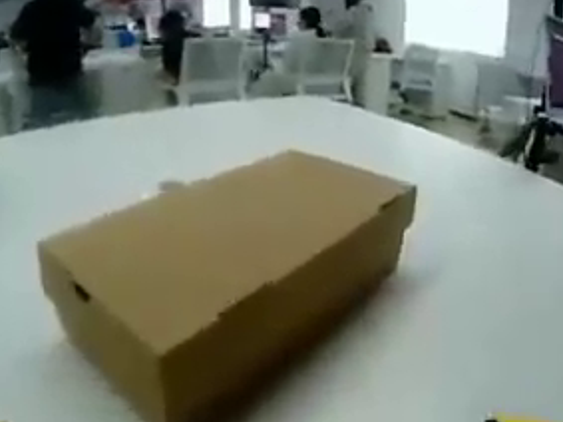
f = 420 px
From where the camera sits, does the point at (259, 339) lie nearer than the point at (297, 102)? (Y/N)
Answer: Y
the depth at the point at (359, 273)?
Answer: Depth: 34.9 cm.
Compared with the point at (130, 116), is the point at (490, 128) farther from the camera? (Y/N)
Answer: Y
